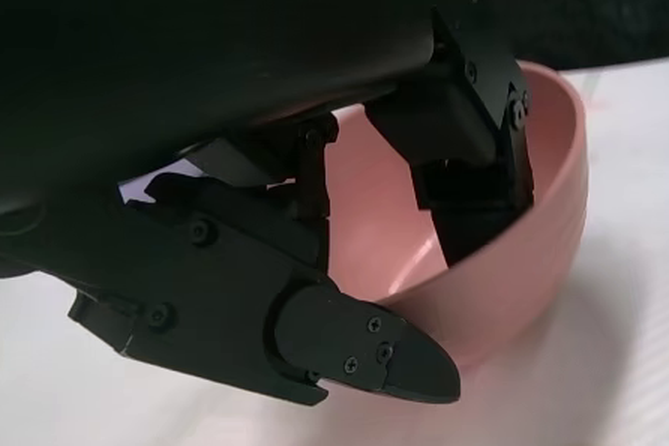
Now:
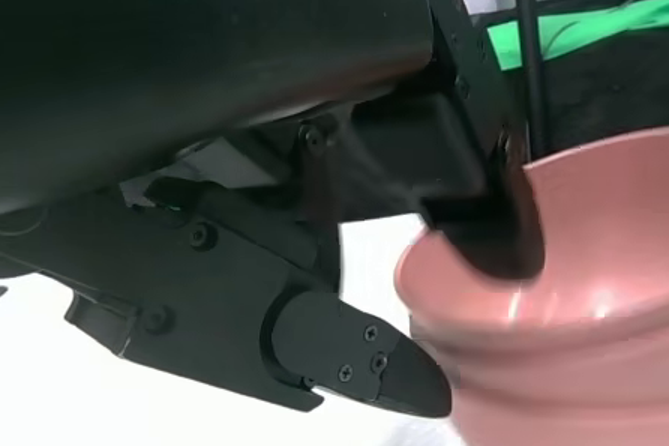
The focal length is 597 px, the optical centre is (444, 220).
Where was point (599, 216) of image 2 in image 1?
out of view
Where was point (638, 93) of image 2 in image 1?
out of view
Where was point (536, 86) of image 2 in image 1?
out of view
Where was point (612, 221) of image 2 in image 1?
out of view
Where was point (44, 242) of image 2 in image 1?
on the gripper
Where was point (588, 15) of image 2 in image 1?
out of view
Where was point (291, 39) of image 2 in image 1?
on the gripper
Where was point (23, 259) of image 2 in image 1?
on the gripper
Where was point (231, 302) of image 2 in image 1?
on the gripper
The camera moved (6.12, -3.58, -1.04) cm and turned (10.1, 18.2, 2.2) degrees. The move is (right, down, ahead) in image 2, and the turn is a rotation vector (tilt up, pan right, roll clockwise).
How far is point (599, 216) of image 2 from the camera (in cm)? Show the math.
Same point in image 1: out of view, so can't triangulate
Estimated depth ≈ 22.0 cm
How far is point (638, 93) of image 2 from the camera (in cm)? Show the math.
Same point in image 1: out of view, so can't triangulate
Estimated depth ≈ 74.4 cm
